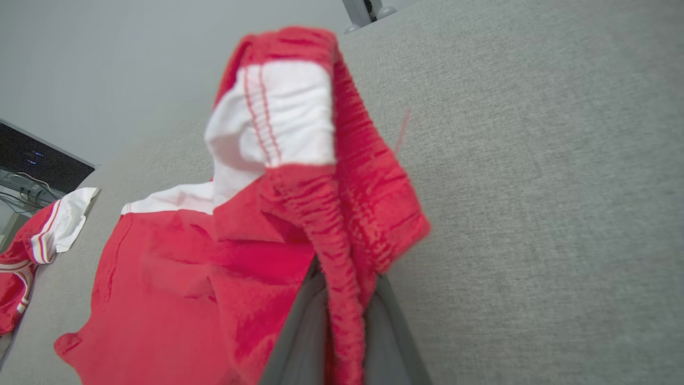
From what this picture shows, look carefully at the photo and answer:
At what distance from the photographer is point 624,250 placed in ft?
0.311

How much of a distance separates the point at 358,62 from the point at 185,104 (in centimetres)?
60.7

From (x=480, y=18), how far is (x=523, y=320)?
0.694 ft

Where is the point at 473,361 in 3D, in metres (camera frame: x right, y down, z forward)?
(0.052, 0.066, 0.101)

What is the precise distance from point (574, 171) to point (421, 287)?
0.284ft

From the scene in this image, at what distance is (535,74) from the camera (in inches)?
5.86

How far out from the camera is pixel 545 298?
99mm

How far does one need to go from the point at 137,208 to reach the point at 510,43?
12.70 inches

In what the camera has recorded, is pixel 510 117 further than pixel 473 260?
Yes

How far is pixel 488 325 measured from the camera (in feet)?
0.339

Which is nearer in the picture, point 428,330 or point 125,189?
point 428,330

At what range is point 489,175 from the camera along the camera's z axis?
13.1cm

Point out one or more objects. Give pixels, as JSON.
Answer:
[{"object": "waistband", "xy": [300, 117]}]

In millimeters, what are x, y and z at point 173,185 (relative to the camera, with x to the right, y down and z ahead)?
(-173, -6, 272)

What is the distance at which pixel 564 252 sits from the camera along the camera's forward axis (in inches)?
4.06

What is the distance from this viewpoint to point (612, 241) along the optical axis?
0.098m

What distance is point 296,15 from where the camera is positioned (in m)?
0.492

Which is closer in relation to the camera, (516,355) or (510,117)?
(516,355)
